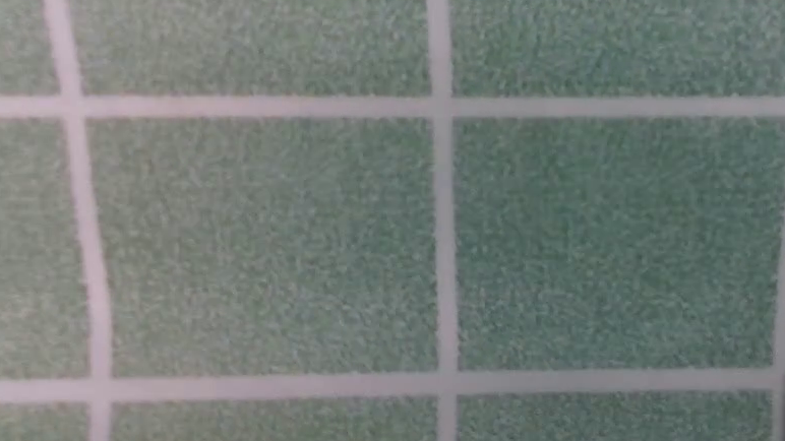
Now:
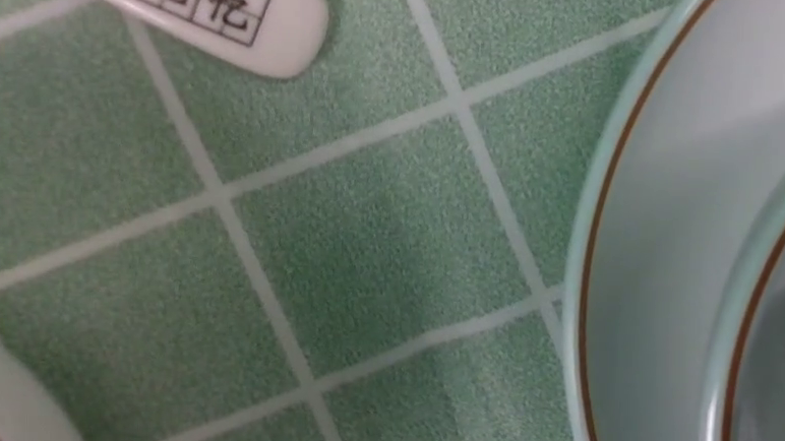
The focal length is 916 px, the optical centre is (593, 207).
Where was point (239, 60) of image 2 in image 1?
out of view
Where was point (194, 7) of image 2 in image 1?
out of view
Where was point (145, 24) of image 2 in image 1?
out of view
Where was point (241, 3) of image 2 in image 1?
out of view
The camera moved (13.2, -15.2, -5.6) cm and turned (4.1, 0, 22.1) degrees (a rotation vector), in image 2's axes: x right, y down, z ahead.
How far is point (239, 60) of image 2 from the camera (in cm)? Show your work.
Same point in image 1: out of view, so can't triangulate
Depth by eye ≈ 14.7 cm
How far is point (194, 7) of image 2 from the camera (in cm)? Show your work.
Same point in image 1: out of view, so can't triangulate
Depth by eye ≈ 14.3 cm
